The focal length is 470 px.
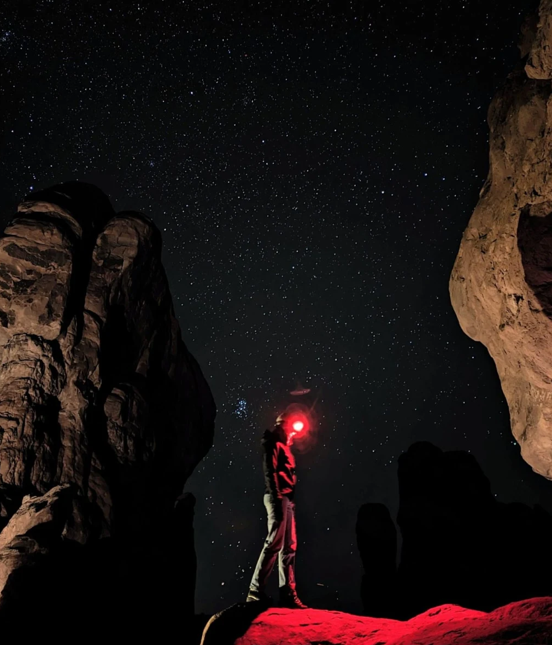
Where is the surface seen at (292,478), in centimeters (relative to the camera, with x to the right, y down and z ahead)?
(28, 273, 825)

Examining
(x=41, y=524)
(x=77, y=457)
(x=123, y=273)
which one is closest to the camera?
(x=41, y=524)

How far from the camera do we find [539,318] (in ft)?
25.3

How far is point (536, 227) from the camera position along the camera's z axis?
7.64 m

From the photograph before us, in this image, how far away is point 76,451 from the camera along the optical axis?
10930mm

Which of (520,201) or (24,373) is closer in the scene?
(520,201)

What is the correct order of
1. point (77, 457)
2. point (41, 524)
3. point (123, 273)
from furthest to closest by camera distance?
point (123, 273)
point (77, 457)
point (41, 524)

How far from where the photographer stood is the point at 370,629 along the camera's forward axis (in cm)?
617

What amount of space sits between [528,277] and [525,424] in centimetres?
311

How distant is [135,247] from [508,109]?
1026cm

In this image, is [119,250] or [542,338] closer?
[542,338]

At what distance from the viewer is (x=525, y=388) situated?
9.10 meters

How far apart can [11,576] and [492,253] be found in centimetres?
968

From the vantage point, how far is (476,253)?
9.25 m

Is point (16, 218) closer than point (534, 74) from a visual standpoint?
No

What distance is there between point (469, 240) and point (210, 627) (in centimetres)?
823

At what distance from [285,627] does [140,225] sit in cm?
1160

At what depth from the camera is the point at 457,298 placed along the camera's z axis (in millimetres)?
10327

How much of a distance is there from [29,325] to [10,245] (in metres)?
2.13

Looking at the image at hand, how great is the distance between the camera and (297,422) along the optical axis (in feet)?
29.2

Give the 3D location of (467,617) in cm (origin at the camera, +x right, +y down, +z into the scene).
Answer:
(220, 339, 549)

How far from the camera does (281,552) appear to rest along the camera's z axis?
777cm

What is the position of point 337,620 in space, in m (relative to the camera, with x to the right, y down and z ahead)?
(0.84, 4.10, 6.55)
